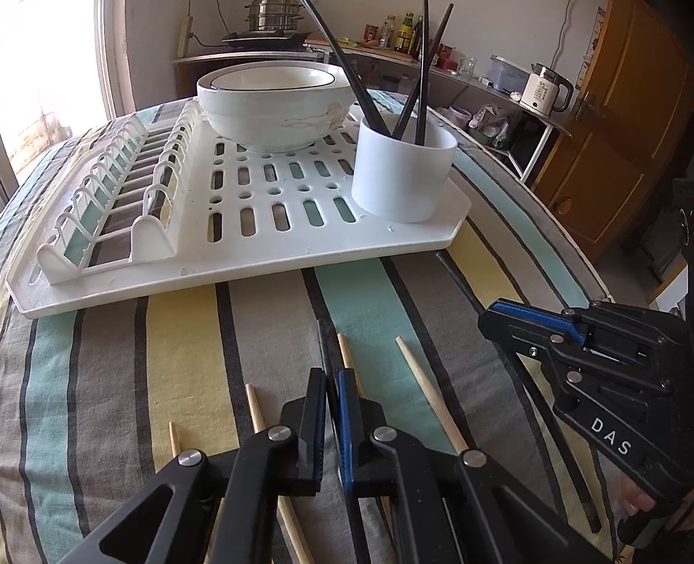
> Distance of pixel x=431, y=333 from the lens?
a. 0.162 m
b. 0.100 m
a. 0.162 m
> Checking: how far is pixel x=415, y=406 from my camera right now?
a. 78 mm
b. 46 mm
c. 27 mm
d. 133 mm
d. 133 mm
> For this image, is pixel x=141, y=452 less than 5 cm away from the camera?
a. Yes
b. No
b. No
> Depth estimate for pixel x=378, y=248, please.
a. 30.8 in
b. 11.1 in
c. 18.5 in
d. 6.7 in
d. 6.7 in
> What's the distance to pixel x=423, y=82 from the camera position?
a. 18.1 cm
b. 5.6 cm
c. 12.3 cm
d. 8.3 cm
a. 18.1 cm
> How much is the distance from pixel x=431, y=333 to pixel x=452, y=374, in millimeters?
28 mm
